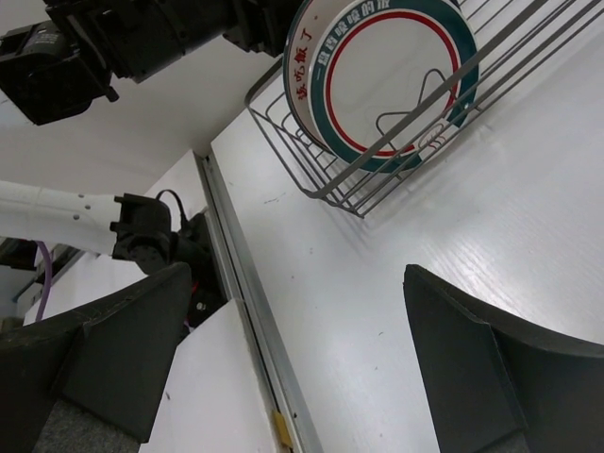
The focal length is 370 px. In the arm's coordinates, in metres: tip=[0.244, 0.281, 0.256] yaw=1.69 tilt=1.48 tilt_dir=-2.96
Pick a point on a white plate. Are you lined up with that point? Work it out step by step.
White plate: at (384, 49)
Spot straight below the gripper: (457, 377)
Error right in the picture ≈ 0.025 m (measured in the arm's xy plane; from this camera angle, the point appears left of the landing spot)
Error up in the picture ≈ 0.281 m
Picture right, in the arm's axes = (cos(yaw), sin(yaw)) = (cos(1.69), sin(1.69)) = (-0.119, 0.993)
Picture up, in the arm's axes = (-sin(yaw), cos(yaw)) = (-0.993, -0.119)
Move = error right * picture right + error up * picture up = 0.025 * (-0.119, 0.993) + 0.281 * (-0.993, -0.119) = (-0.282, -0.009) m
Goal = tip + move = (0.244, 0.281) + (-0.282, -0.009) = (-0.038, 0.272) m
Distance to move = sqrt((-0.282)^2 + (-0.009)^2) = 0.282 m
Lined up (within 0.02 m)? 0.282 >= 0.02, so no
